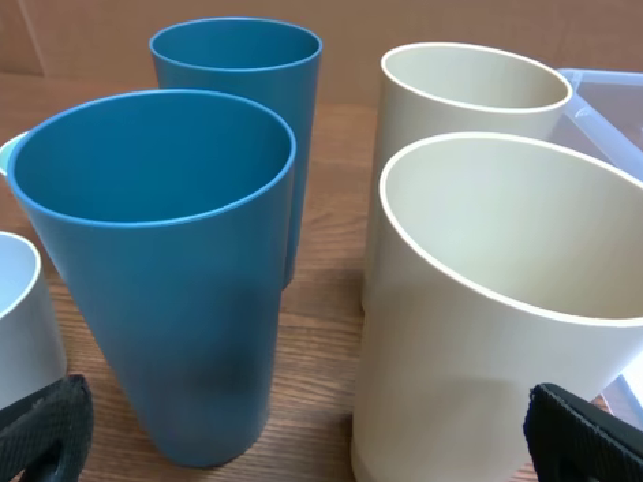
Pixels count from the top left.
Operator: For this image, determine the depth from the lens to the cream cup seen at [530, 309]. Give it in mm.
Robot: approx. 99mm
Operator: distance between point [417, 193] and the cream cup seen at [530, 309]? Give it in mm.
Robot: approx. 73mm
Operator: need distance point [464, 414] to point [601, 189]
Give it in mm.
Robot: approx. 90mm
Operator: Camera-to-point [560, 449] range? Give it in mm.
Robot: approx. 84mm
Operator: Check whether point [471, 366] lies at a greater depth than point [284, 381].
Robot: nope
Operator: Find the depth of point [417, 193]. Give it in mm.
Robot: approx. 163mm
